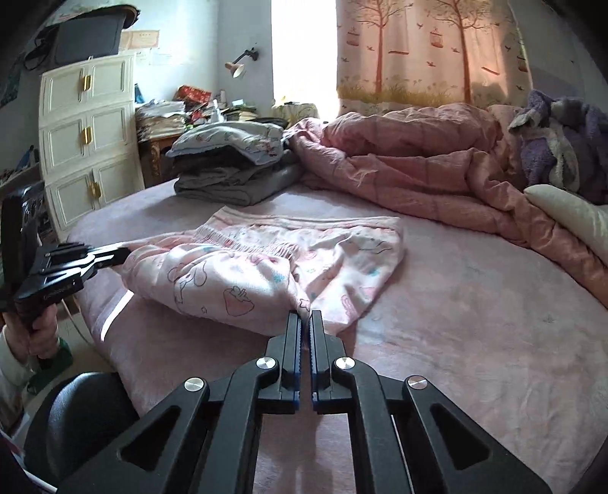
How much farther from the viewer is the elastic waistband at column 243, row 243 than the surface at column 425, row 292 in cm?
6.9
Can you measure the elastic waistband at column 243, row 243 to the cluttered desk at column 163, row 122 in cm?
133.6
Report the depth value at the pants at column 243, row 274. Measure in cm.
13.9
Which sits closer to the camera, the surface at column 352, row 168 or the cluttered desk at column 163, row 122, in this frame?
surface at column 352, row 168
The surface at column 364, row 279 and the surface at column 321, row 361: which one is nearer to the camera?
surface at column 321, row 361
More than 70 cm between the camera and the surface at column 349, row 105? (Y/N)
Y
